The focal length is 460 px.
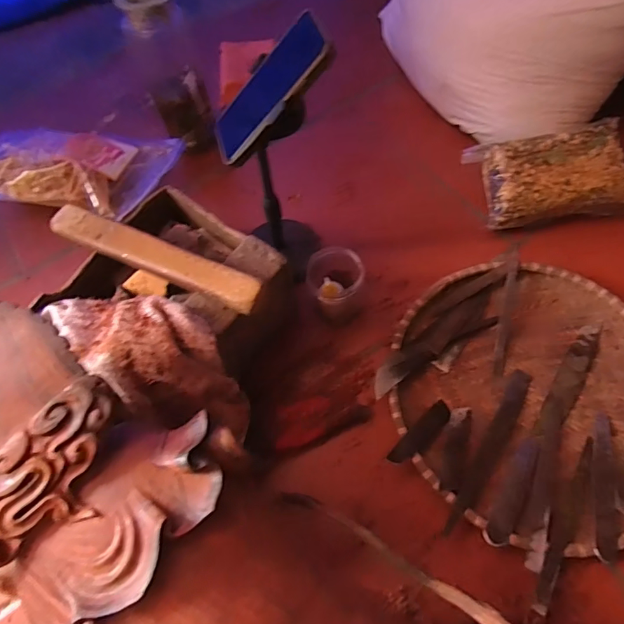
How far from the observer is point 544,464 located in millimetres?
517

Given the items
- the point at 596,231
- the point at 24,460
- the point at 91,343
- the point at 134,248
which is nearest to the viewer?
the point at 24,460

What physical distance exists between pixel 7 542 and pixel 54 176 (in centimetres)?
55.7

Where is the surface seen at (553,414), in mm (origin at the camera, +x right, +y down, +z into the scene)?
(285, 120, 541)

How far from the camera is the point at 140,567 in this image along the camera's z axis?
11.86 inches

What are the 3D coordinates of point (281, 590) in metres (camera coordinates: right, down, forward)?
(-0.020, 0.186, 0.316)

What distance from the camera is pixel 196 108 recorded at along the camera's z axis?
72.8cm

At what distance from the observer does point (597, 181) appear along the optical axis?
0.632 meters

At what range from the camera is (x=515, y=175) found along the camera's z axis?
25.28 inches

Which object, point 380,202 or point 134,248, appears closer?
point 134,248

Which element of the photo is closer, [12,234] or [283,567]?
[283,567]

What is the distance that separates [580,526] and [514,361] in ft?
0.629

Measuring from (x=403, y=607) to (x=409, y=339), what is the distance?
0.290 meters

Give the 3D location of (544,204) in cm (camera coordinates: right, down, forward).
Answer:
(33.1, -15.2, 64.4)

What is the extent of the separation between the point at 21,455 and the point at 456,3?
2.609 ft

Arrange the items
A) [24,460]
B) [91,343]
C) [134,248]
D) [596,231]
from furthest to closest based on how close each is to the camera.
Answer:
[596,231]
[134,248]
[91,343]
[24,460]

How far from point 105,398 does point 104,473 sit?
0.052 meters

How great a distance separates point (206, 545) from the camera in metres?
0.315

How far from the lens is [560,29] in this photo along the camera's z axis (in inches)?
24.01

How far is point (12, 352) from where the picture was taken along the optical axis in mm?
344

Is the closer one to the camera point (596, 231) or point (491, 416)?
point (491, 416)

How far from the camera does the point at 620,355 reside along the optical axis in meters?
0.572

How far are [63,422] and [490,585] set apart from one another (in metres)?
0.427
